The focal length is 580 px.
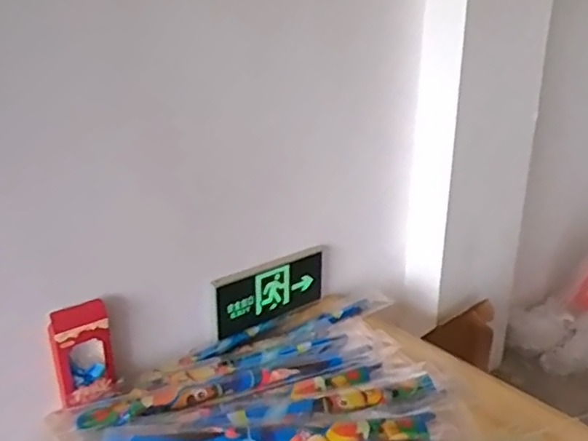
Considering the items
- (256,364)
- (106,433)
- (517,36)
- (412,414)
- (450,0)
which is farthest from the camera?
(517,36)

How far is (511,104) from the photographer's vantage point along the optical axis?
2133 mm

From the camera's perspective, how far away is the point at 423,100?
201.2cm

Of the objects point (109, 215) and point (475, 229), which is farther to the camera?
point (475, 229)

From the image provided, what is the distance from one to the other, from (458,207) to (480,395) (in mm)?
900

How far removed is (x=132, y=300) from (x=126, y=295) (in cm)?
2.9

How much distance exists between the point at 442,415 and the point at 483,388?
187mm

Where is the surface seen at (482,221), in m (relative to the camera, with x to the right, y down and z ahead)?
(0.684, 0.004, 2.116)

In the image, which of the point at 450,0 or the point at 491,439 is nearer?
the point at 491,439

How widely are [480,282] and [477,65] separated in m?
0.831

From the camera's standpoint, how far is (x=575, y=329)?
8.249 ft

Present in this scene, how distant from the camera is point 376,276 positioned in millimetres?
2181

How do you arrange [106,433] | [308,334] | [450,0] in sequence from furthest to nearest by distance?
[450,0] > [308,334] > [106,433]

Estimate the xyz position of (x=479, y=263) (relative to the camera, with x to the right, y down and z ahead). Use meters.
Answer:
(0.700, 0.164, 2.199)

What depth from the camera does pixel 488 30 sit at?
1.918m

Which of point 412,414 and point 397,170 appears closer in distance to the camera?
point 412,414

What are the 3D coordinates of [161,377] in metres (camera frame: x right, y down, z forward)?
(-0.275, 0.325, 1.206)

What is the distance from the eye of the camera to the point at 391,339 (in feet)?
4.839

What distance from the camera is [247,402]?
1.121m

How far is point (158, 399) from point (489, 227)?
1.467 metres

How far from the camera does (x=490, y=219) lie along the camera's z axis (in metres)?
2.143

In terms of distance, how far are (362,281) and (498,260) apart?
611 millimetres

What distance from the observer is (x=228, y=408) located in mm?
1102
